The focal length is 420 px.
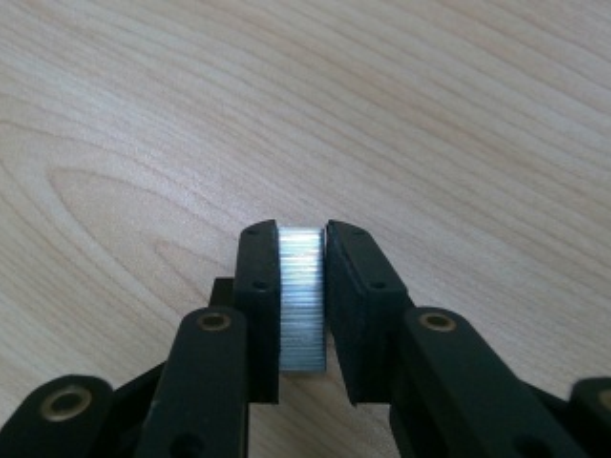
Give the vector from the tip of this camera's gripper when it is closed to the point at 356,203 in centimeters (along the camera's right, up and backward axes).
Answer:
(1.6, 1.4, -0.7)

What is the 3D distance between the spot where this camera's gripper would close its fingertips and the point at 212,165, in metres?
0.036

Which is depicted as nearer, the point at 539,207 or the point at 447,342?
the point at 447,342

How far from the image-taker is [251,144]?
0.122 m

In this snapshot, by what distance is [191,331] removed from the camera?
65 mm

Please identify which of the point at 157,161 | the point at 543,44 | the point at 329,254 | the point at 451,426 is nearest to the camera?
the point at 451,426

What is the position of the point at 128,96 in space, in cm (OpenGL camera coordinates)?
(-5.5, 4.1, -12.3)

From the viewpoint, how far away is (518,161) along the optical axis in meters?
0.127

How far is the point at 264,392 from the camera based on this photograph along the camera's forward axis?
7.7cm

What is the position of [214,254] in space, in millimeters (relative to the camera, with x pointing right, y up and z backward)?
(-25, -7, -112)

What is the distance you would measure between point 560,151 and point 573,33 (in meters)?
0.043

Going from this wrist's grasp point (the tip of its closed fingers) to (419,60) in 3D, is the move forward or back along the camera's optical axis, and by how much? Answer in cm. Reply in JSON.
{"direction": "forward", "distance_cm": 2.1}

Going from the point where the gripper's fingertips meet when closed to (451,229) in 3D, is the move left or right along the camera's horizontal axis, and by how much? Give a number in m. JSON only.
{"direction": "right", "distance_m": 0.042}

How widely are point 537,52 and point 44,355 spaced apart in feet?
0.558

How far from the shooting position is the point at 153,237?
112mm

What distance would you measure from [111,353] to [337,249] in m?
0.065

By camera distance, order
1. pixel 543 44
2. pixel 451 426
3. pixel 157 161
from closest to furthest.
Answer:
pixel 451 426, pixel 157 161, pixel 543 44

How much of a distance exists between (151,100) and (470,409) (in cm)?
11.5

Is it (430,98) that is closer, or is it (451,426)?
(451,426)

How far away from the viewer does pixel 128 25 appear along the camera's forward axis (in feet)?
0.426

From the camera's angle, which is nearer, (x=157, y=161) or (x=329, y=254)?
(x=329, y=254)

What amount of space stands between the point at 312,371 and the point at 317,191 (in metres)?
0.049

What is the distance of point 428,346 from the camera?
0.064 metres

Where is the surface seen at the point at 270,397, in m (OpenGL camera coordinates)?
(-0.007, -0.032, -0.078)

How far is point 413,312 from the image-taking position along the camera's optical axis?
0.073 metres

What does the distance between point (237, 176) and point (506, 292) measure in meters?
0.080

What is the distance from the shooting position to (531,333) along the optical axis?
11.3 centimetres
